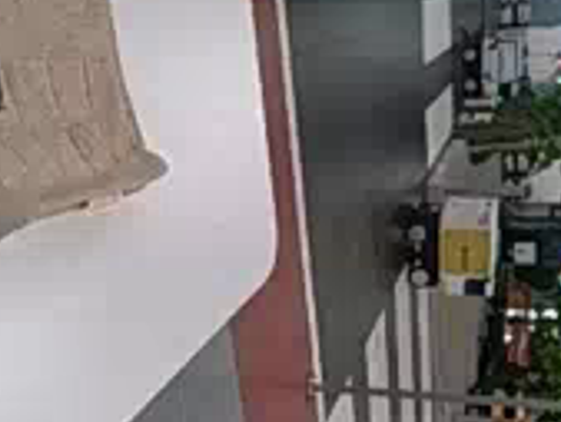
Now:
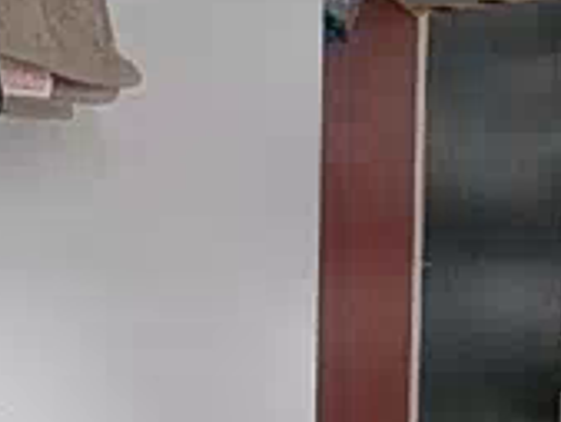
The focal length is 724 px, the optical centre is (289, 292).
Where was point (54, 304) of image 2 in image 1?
out of view
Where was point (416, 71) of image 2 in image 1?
out of view
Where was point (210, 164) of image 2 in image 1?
out of view
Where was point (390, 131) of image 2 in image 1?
out of view
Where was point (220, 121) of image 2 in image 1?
out of view
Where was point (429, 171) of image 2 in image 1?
out of view
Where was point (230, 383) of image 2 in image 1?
out of view
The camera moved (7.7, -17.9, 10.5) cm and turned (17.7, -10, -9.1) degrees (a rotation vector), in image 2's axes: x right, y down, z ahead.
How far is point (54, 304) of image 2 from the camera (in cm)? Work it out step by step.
Match in image 1: out of view, so can't triangulate
Depth by eye ≈ 30.6 cm
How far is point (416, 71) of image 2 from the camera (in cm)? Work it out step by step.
Match in image 1: out of view, so can't triangulate
Depth by eye ≈ 297.3 cm
